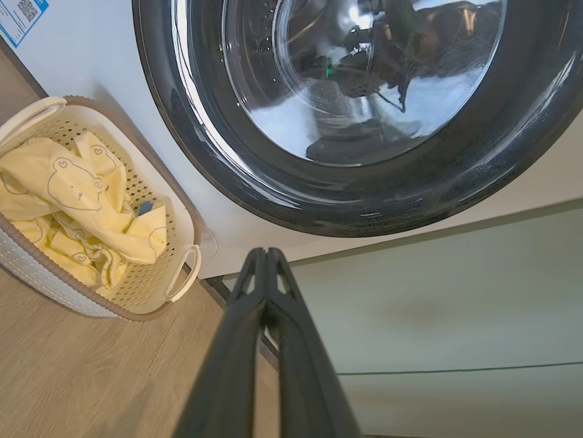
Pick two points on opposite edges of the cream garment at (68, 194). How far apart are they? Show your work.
Physical size: about 21.6 cm
Edge pixels: (20, 146), (136, 262)
Size in the image = sqrt((136 - 20)^2 + (262 - 146)^2) = 164 px
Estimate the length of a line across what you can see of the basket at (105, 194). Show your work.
Physical size: about 26.7 cm
Edge pixels: (28, 284), (147, 146)
Size in the image = sqrt((147 - 28)^2 + (284 - 146)^2) = 182 px
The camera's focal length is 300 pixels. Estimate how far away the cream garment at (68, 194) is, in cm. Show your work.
Distance = focal length * physical size / size in the image = 300 * 21.6 / 164 = 39.5 cm
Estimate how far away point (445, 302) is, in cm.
56.9
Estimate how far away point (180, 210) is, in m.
0.55
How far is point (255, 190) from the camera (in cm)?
45.1
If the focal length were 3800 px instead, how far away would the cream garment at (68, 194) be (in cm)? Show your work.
Distance = focal length * physical size / size in the image = 3800 * 21.6 / 164 = 500.5 cm
